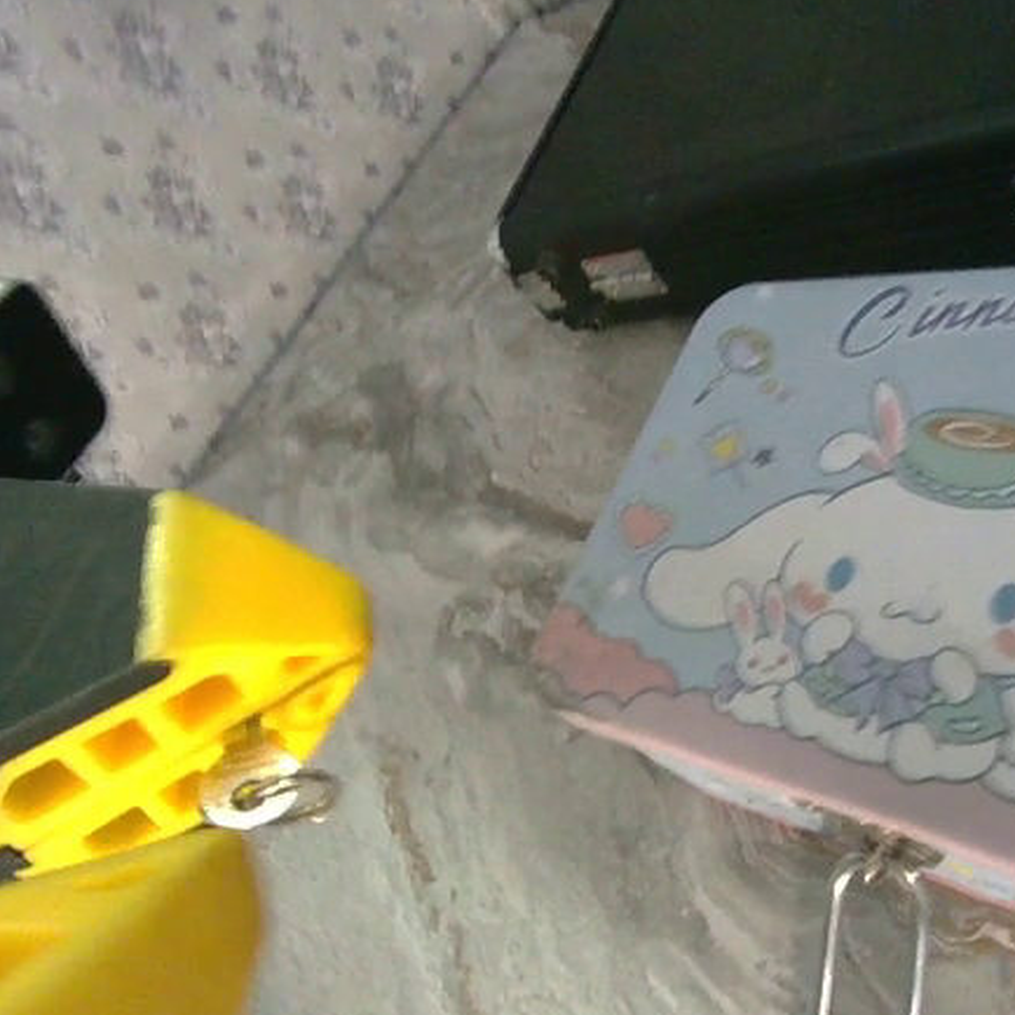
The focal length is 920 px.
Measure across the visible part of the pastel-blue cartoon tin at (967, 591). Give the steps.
True size ≈ 14.0 cm
Opposite edges: (949, 276), (986, 896)
Apparent size = √((986 − 949)² + (896 − 276)²) = 621 px
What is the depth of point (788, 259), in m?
0.326
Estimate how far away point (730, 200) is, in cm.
31.4
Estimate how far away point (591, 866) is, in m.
0.278
